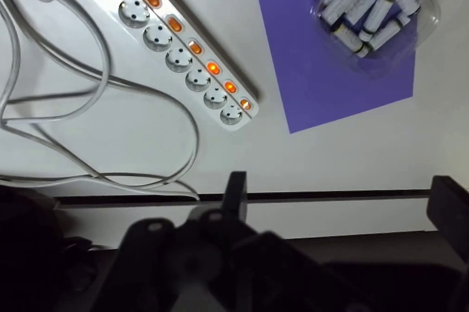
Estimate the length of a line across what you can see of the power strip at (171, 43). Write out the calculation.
Physical size ≈ 7.9 cm
Opposite edges: (154, 59), (194, 22)
Size in the image = √((194 - 154)² + (59 - 22)²) = 54 px
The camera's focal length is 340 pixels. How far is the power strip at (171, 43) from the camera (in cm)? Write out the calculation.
Distance from the camera = focal length · physical size / size in the image = 340 · 7.9 / 54 = 49.7 cm
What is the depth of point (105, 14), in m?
0.477
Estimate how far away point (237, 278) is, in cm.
9.8
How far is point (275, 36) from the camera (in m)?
0.553
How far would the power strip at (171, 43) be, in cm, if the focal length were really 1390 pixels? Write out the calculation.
Distance from the camera = focal length · physical size / size in the image = 1390 · 7.9 / 54 = 203.4 cm
